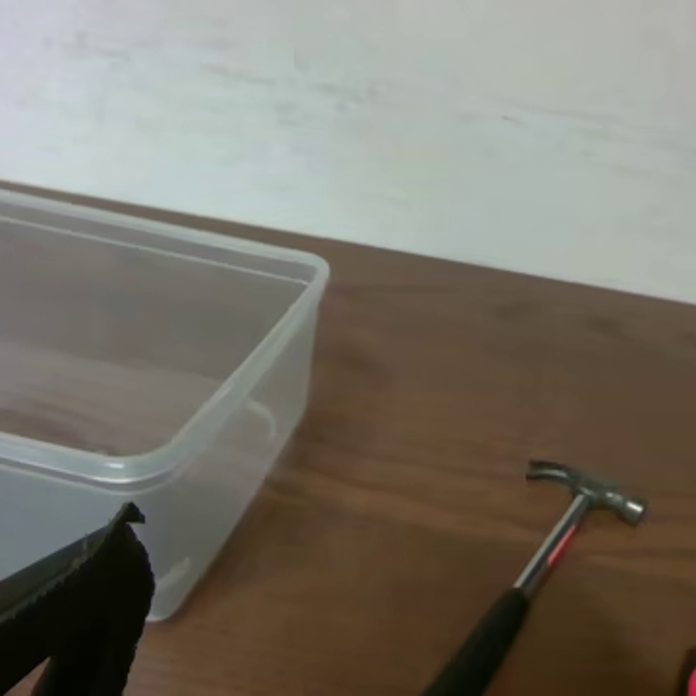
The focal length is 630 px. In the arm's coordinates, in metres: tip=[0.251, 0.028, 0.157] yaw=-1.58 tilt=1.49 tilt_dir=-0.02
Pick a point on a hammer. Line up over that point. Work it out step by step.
Hammer: pixel (596, 495)
Spot straight below the gripper: below the image
Error right in the image ~ 0.102 m
Error up in the image ~ 0.202 m
Image right, in the arm's axes = (cos(yaw), sin(yaw)) = (cos(-1.58), sin(-1.58)) = (-0.009, -1.000)
Image up, in the arm's axes = (-sin(yaw), cos(yaw)) = (1.000, -0.009)
Move = error right * image right + error up * image up = 0.102 * (-0.009, -1.000) + 0.202 * (1.000, -0.009) = (0.201, -0.104) m
Target = tip + move = (0.251, 0.028) + (0.201, -0.104) = (0.452, -0.076) m
Distance to move = sqrt(0.201**2 + (-0.104)**2) = 0.226 m
Lined up to begin with (within 0.02 m)? 0.226 >= 0.02, so no
